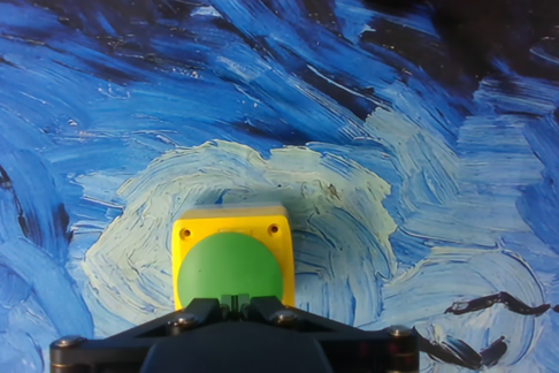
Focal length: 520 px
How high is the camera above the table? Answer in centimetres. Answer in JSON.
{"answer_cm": 36.3}

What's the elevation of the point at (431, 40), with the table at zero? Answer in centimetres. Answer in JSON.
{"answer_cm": 0.0}

